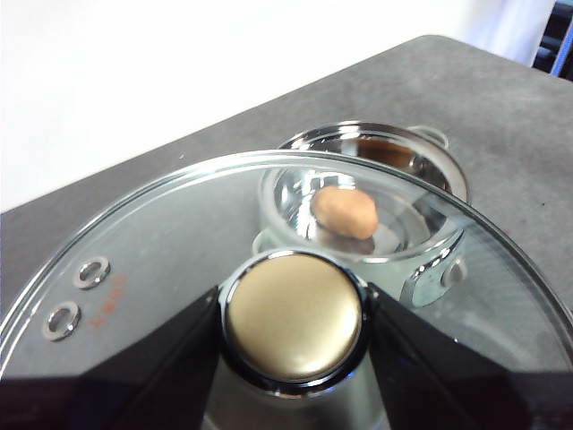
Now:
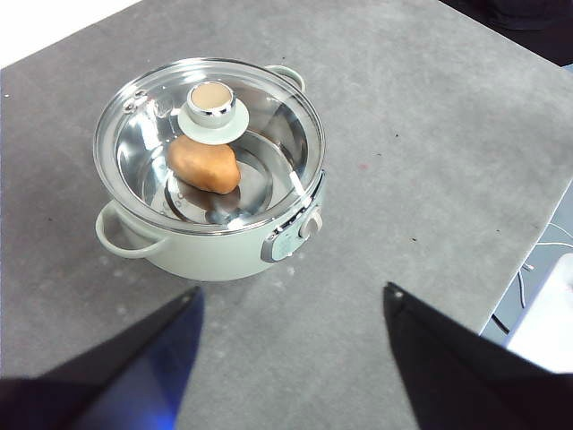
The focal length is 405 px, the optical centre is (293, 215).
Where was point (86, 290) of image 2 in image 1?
hidden
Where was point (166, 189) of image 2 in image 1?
[307, 233]
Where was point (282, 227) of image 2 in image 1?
[425, 266]
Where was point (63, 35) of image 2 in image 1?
[229, 115]
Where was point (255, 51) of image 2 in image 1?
hidden
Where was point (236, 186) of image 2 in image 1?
[372, 236]
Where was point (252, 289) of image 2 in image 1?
hidden
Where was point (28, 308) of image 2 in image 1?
hidden
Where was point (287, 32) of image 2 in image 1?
[422, 112]
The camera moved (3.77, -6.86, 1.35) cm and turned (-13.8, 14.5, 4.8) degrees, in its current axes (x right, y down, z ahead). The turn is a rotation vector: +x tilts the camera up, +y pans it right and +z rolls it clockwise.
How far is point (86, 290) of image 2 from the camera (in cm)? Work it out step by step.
In image 1: hidden, so can't triangulate
Depth ≈ 47.6 cm
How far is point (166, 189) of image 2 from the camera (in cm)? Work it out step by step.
In image 1: (307, 233)
Lens distortion: small
Corrected for the turn = (307, 233) rotated by (13.8, -14.5, -4.8) degrees = (199, 136)
Parallax in y = 136 - 189 = -53 px
Pixels from centre = 136 - 215 = -79 px
Depth = (focal length * move down - pixels from centre * move ahead) / parallax = (405 * (-6.86) - (-79) * 1.35) / (-53) = (-2778.3 - (-106.65)) / (-53) = -2671.65 / (-53) = 50.4 cm
